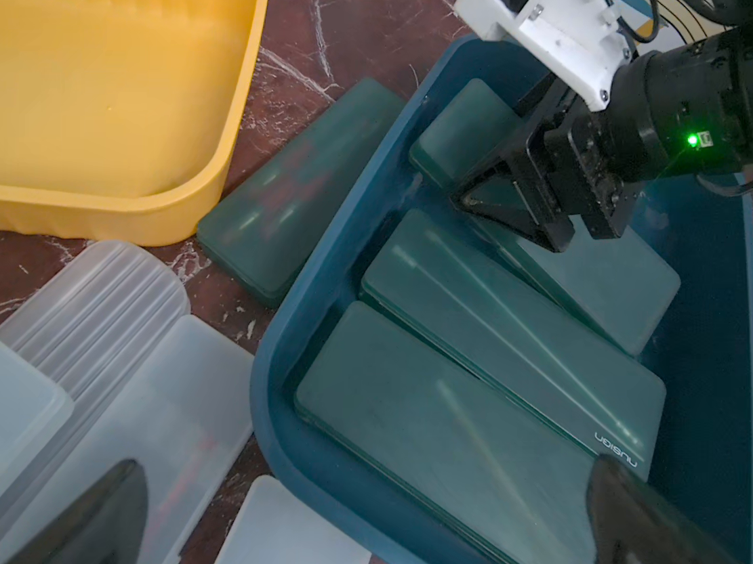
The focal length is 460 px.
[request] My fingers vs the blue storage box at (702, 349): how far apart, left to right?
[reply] Something like 225 millimetres to the right.
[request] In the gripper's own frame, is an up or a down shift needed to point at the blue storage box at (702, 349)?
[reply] The gripper should go down.
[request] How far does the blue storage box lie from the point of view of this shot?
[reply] Close to 302 millimetres.
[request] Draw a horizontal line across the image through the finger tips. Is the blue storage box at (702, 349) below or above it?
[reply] In the image, the blue storage box at (702, 349) is above the finger tips.
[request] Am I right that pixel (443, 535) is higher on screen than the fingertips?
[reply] No.
